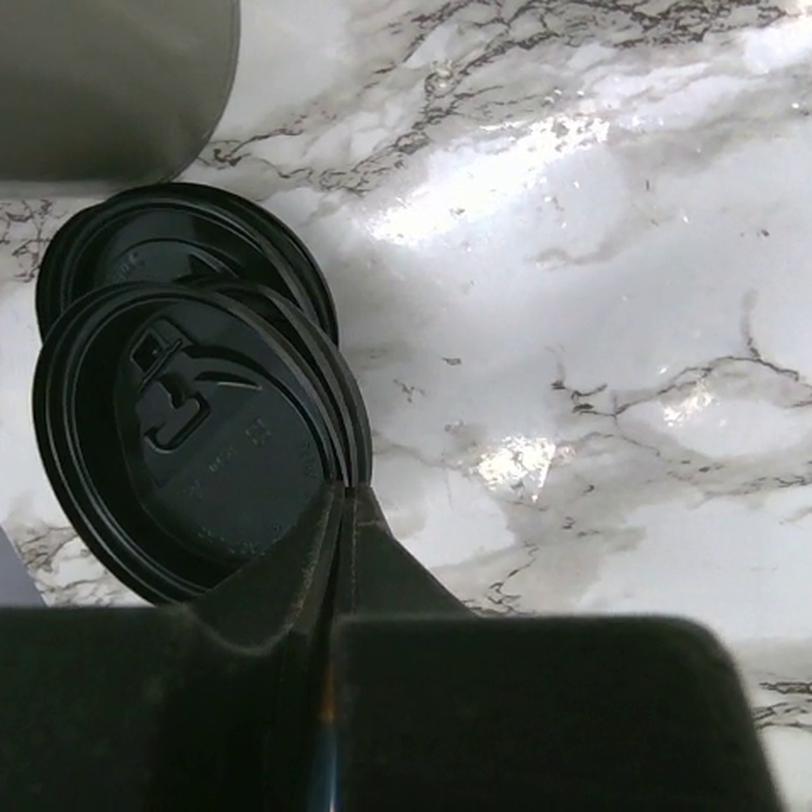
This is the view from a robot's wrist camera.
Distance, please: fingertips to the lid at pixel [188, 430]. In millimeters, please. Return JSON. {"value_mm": 62}
